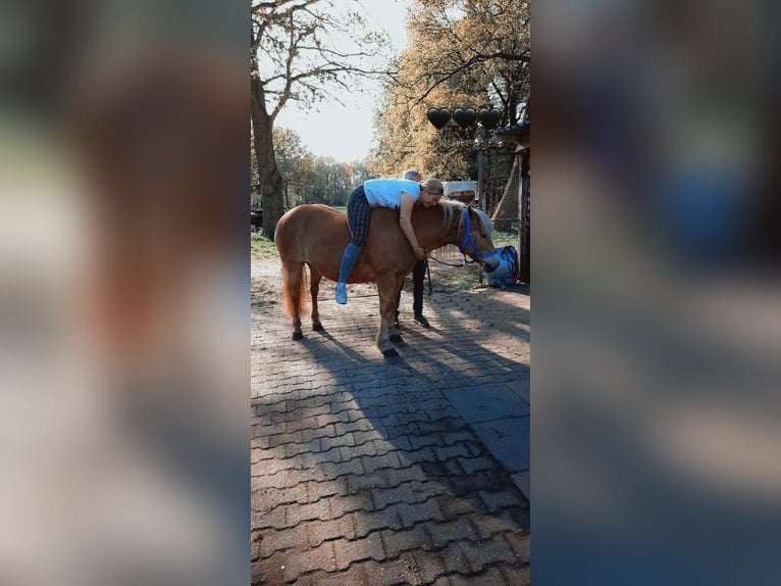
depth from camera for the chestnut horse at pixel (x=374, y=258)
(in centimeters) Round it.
It's about 467 centimeters away.

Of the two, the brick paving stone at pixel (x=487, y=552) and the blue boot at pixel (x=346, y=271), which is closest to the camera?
Going with the brick paving stone.

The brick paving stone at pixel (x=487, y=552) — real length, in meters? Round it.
My estimate is 0.21 meters.

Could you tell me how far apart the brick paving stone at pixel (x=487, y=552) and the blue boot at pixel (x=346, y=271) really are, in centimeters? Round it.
About 279 centimeters, straight-line.

